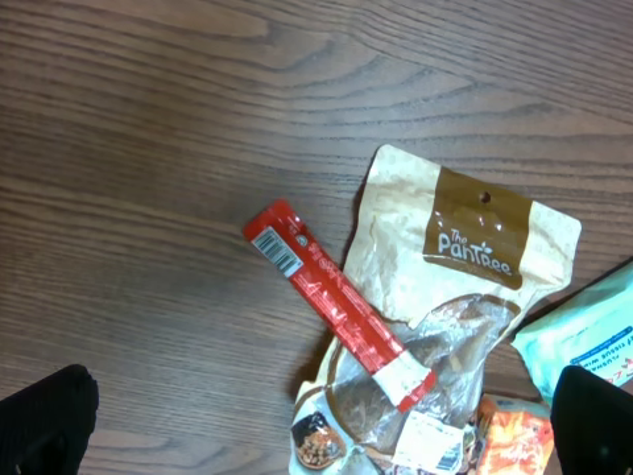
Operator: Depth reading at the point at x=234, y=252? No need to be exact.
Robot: 0.27 m
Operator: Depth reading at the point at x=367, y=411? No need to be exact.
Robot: 0.28 m
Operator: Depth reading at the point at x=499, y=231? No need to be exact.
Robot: 0.27 m
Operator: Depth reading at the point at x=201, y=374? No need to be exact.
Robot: 0.29 m
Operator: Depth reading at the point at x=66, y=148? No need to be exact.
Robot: 0.25 m
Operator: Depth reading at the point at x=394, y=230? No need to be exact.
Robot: 0.26 m
